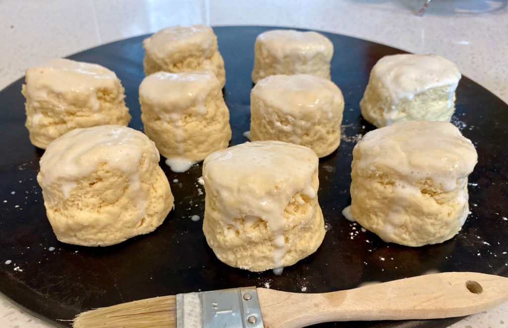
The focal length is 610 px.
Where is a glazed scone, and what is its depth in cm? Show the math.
Pixel: (103, 186)
Edges: (37, 180), (170, 191)
Span in the image = √((170 - 37)² + (191 - 180)²) = 133 px
Real span ≈ 6.2 cm
Distance = focal length · real span / span in the image = 610 · 6.2 / 133 = 28.4 cm
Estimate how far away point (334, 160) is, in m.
0.346
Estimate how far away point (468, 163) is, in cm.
27.5
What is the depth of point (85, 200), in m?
0.281
